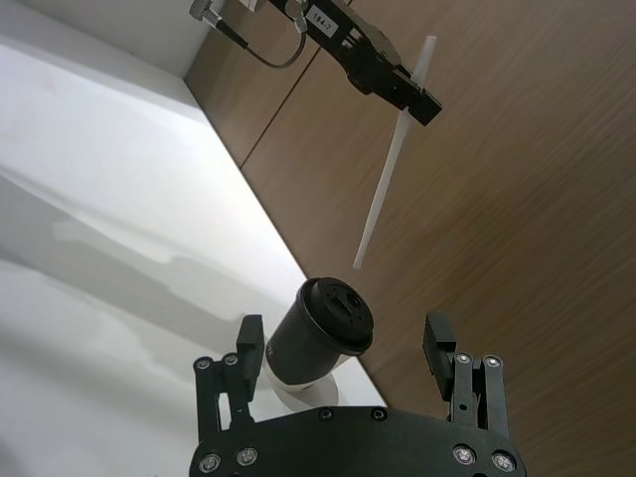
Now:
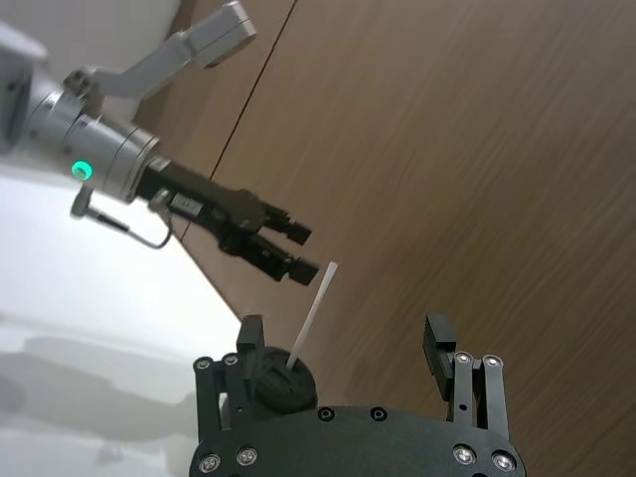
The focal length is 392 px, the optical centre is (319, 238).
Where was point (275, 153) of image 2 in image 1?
[353, 89]
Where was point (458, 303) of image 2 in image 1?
[530, 268]
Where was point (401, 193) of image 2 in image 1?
[488, 146]
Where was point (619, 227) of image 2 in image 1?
out of view
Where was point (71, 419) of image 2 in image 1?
[139, 311]
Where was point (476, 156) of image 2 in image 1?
[583, 116]
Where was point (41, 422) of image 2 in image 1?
[114, 308]
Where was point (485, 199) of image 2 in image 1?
[584, 164]
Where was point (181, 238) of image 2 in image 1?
[239, 166]
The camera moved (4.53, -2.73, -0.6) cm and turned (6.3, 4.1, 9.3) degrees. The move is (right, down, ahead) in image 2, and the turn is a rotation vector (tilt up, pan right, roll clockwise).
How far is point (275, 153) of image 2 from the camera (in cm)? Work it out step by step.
In image 1: (353, 89)
Lens distortion: small
Corrected for the turn = (353, 89) rotated by (-6.3, -4.1, -9.3) degrees = (304, 135)
Shift in x = 304 − 275 = 29 px
Pixels from centre = 304 − 319 = -15 px
Depth = (focal length × move right − pixels from centre × move ahead) ÷ shift = (392 × 4.53 − (-15) × (-0.6)) ÷ 29 = (1775.76 − 9) ÷ 29 = 1766.76 ÷ 29 = 60.9 cm
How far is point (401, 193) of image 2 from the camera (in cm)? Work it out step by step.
In image 1: (488, 146)
Lens distortion: small
Corrected for the turn = (488, 146) rotated by (-6.3, -4.1, -9.3) degrees = (440, 170)
Shift in x = 440 − 401 = 39 px
Pixels from centre = 440 − 319 = 121 px
Depth = (focal length × move right − pixels from centre × move ahead) ÷ shift = (392 × 4.53 − 121 × (-0.6)) ÷ 39 = (1775.76 − (-72.6)) ÷ 39 = 1848.36 ÷ 39 = 47.4 cm
